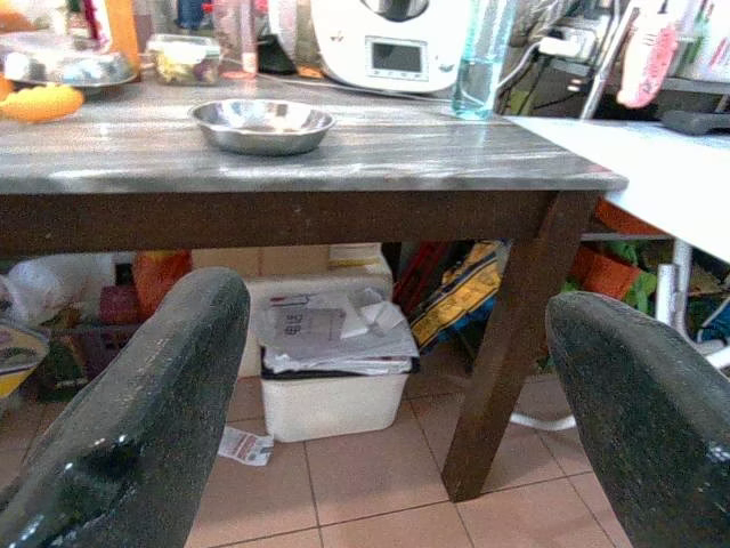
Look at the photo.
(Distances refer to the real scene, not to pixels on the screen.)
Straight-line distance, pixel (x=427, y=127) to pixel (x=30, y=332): 0.873 m.
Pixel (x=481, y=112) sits 0.749 m from the camera.
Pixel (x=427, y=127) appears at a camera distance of 0.673 m.
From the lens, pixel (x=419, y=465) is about 1.008 m away.
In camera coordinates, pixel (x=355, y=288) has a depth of 1.080 m.
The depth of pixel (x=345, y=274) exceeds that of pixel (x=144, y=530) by 1.022 m.
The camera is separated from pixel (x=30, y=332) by 0.929 m.
